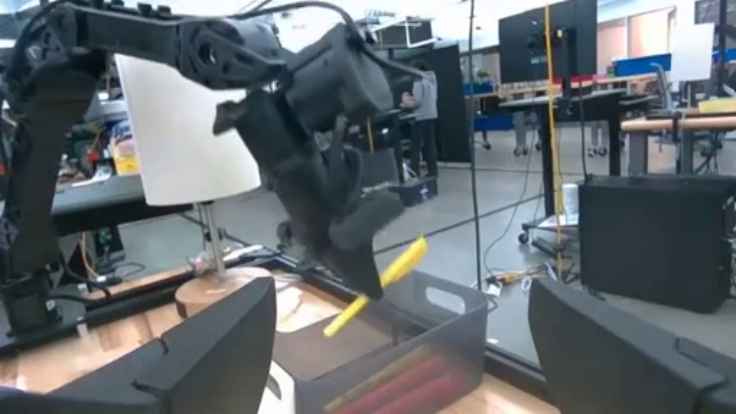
1. How much distance separates the camera from the surface at (67, 231)? Answer in cm.
about 93.3 cm
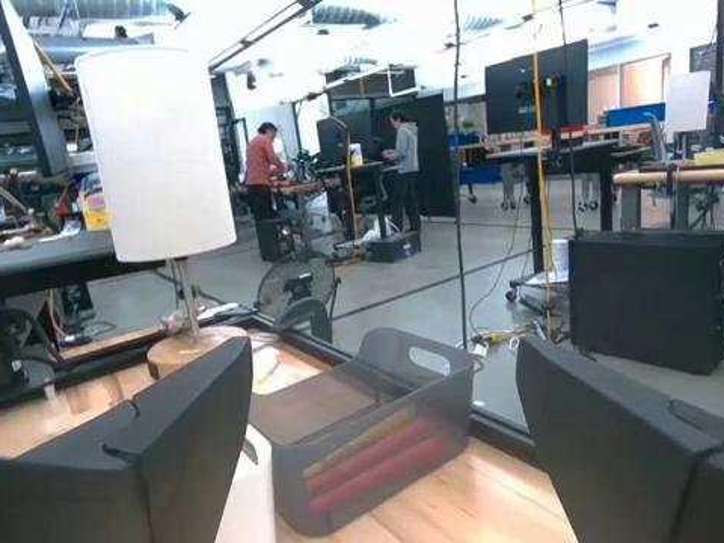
2. How much distance separates the camera from the surface at (21, 288)? Answer in cm.
about 89.8 cm
